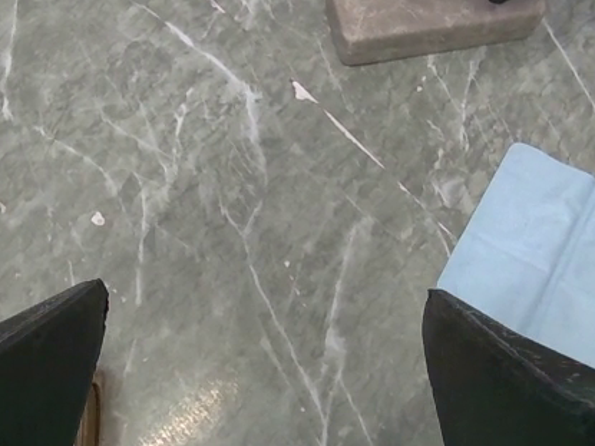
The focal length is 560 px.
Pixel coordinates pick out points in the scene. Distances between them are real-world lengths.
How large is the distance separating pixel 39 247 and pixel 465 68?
1.130 feet

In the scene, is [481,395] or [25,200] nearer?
[481,395]

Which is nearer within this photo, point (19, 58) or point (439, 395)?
point (439, 395)

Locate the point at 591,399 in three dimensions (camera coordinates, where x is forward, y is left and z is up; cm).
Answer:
(7.9, -4.1, -2.5)

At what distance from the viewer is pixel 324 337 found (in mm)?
366

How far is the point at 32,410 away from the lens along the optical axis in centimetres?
10.6

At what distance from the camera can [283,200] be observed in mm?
399

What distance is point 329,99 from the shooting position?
43.0cm

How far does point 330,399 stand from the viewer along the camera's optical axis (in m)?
0.35

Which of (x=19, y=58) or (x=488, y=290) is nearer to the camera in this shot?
(x=488, y=290)

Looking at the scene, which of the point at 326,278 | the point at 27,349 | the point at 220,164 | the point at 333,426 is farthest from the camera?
the point at 220,164

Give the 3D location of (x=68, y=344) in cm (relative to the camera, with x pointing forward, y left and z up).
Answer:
(12.3, 5.1, -2.7)

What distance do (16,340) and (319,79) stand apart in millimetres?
367

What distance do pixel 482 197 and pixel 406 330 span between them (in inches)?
4.49

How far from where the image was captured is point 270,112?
0.42 m

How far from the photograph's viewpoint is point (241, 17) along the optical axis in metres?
0.45

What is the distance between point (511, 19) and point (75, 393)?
0.41m

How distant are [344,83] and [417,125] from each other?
0.212 feet

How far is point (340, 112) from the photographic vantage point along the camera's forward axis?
42.6 cm

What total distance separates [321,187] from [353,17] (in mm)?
128

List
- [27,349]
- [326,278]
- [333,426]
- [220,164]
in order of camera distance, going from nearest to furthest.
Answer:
[27,349]
[333,426]
[326,278]
[220,164]

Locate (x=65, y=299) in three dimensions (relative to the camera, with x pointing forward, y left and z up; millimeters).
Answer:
(127, 53, -17)

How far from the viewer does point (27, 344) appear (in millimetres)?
103
